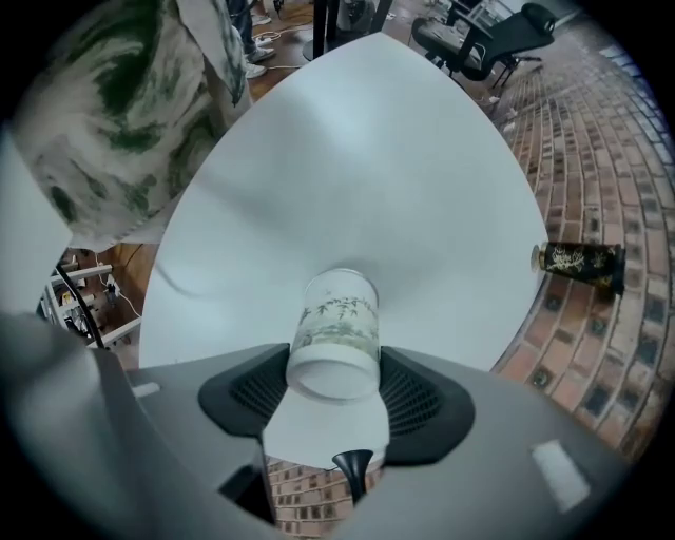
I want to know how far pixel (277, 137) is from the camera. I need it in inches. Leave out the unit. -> 5.3
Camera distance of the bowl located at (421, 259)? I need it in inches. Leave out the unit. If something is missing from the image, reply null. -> null
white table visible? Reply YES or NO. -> YES
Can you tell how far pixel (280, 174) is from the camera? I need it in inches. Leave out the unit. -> 5.6
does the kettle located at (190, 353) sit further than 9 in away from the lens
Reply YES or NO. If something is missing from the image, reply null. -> null
